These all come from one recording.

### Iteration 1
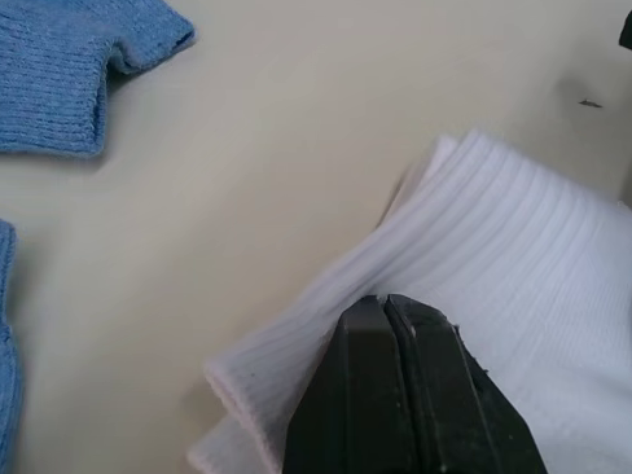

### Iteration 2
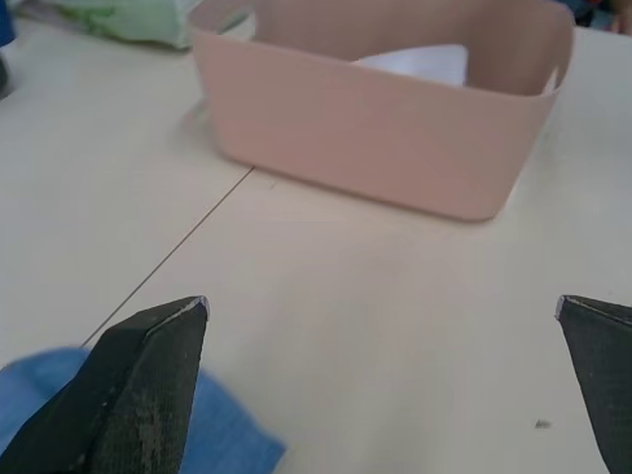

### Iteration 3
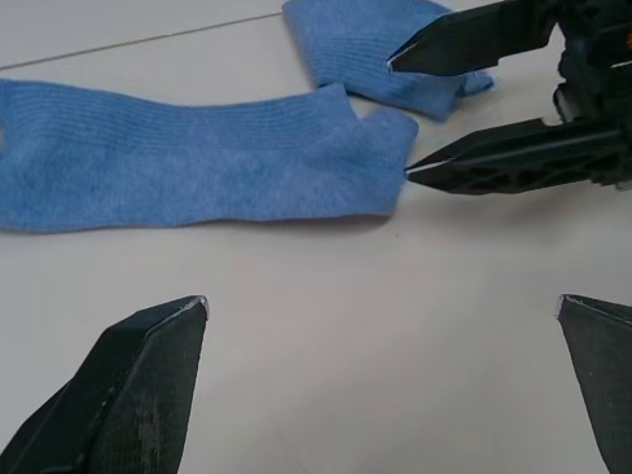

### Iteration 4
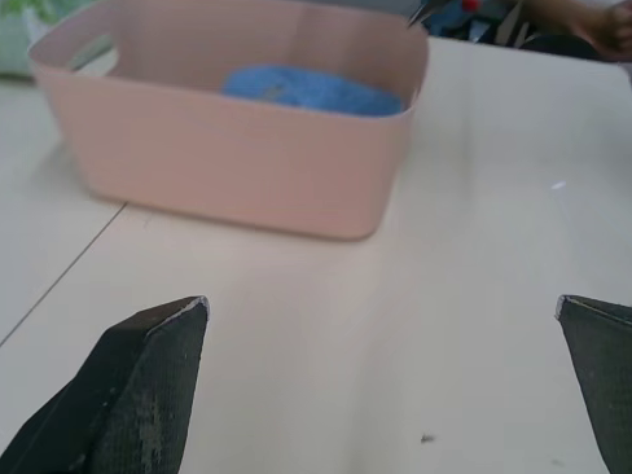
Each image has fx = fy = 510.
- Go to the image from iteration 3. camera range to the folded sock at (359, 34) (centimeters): 27.8
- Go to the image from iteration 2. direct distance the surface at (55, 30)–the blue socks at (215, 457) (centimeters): 52.3
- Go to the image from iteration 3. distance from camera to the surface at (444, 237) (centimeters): 21.9
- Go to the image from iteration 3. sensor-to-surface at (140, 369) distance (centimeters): 6.9
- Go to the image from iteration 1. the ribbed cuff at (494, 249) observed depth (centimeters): 10.5
